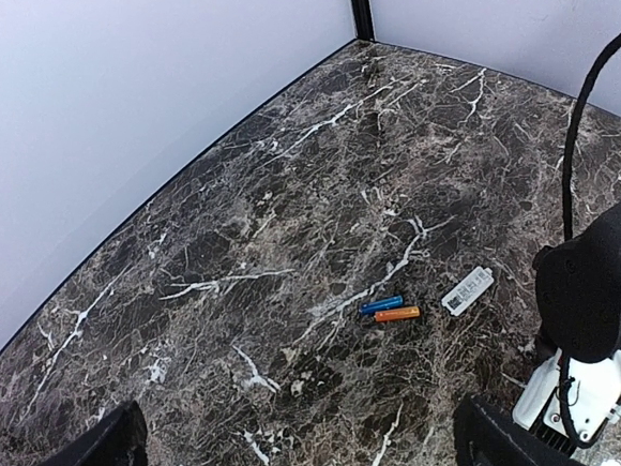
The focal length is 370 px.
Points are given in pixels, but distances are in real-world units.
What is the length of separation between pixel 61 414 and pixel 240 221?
1.135 feet

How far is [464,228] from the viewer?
1.284 ft

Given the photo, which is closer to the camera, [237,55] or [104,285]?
[104,285]

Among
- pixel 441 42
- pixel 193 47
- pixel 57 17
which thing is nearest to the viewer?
pixel 57 17

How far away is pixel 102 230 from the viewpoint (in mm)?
526

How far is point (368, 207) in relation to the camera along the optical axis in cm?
43.9

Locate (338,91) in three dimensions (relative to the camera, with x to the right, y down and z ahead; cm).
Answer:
(5.1, -24.7, 61.2)

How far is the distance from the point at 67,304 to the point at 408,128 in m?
0.56

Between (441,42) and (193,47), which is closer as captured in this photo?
(193,47)

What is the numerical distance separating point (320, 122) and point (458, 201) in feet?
0.85

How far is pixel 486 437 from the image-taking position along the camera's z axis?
75 mm

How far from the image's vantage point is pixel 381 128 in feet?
1.73

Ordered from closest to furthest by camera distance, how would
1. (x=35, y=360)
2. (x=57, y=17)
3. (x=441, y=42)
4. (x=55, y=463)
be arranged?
(x=55, y=463)
(x=57, y=17)
(x=35, y=360)
(x=441, y=42)

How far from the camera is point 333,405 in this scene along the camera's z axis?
30.9 cm

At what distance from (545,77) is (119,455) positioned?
0.78 meters

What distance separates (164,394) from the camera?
0.34 metres

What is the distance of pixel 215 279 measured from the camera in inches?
16.64

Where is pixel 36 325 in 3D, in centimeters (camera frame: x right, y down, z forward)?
(-40.9, 14.1, 43.3)

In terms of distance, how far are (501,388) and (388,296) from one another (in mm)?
147

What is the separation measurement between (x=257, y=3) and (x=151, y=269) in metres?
0.48

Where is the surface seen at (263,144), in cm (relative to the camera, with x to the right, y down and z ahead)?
(-7.2, -13.9, 56.0)

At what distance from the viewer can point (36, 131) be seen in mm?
387
